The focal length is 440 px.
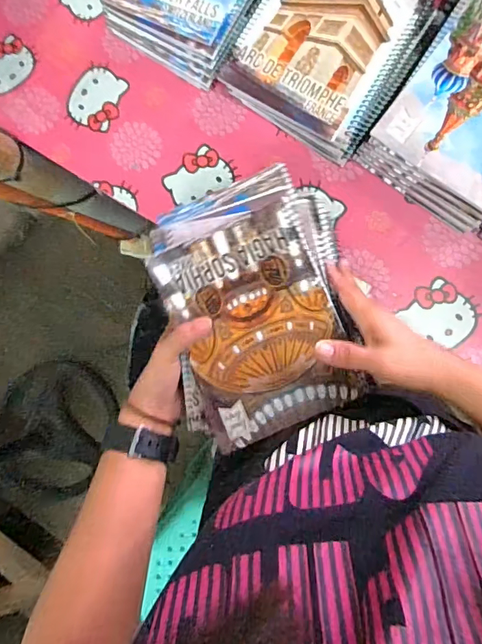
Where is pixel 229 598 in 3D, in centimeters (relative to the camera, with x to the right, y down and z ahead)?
(-0.3, 12.6, 23.0)

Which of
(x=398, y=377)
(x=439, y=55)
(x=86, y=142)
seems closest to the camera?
(x=398, y=377)

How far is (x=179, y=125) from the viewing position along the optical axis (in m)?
0.522

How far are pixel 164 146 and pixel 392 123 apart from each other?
278 mm

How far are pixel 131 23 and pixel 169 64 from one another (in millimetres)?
59

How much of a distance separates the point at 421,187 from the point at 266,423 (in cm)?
29.3

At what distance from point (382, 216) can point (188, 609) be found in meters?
0.402

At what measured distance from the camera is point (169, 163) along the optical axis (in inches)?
20.86

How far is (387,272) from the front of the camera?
18.89 inches

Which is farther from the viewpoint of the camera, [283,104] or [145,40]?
[145,40]

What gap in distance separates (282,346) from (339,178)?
218 millimetres

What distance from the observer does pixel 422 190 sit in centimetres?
44.2

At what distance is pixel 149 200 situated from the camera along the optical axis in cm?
53.6

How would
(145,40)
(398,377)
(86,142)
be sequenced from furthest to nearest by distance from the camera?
(86,142), (145,40), (398,377)

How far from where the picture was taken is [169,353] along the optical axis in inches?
16.83

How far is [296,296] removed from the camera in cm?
40.8

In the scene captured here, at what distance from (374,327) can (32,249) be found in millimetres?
1530

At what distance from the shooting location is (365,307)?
375mm

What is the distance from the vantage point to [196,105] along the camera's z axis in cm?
51.6

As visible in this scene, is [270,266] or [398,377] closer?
[398,377]

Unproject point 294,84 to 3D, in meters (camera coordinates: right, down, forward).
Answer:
(0.057, -0.255, 0.428)

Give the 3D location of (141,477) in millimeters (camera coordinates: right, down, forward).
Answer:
(-83, 129, 415)
